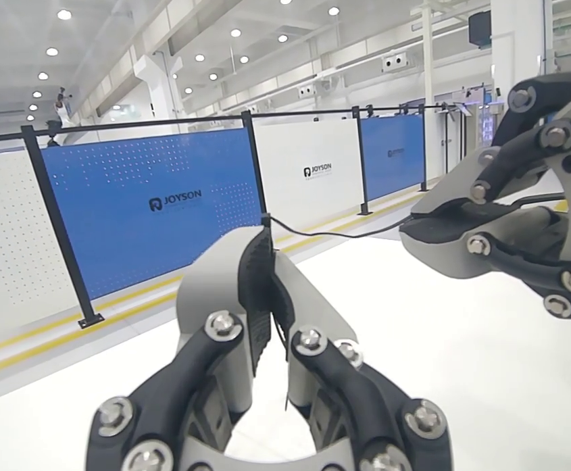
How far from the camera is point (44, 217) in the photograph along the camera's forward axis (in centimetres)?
152.8

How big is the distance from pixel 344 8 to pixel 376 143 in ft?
18.028

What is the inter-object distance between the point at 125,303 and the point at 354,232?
192.2cm

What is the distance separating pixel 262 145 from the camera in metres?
2.574

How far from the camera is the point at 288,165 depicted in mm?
2756

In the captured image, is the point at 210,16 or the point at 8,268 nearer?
the point at 8,268

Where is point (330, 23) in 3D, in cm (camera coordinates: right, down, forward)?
(98.1, -465.1, 725.9)

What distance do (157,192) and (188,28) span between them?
22.339 feet

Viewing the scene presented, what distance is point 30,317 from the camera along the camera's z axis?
1517 millimetres

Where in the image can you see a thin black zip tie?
(352, 236)

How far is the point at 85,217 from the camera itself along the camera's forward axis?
1744 millimetres

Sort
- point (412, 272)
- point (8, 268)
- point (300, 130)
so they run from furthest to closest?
point (300, 130), point (8, 268), point (412, 272)

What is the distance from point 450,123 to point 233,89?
5012 mm

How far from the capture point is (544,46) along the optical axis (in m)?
4.247

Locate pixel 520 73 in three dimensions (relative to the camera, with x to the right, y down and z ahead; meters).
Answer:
(3.174, -2.198, 4.458)

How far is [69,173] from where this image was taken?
1.674 metres

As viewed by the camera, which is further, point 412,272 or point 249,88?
point 249,88

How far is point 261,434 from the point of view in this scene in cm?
28.2
